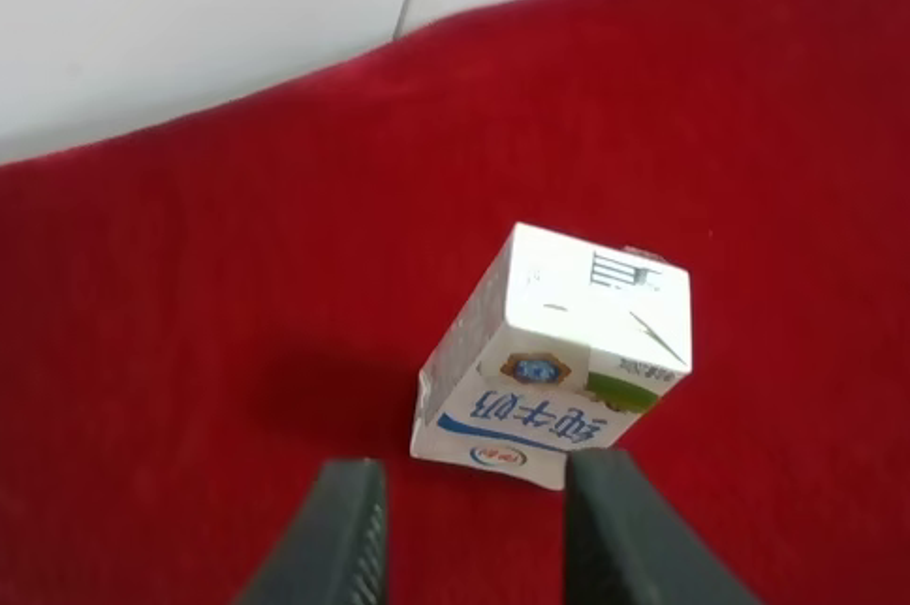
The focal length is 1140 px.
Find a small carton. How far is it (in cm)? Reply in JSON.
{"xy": [570, 341], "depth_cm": 35.9}
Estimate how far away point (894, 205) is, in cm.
59.6
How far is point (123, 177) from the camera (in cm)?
47.3
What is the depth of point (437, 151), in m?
0.528
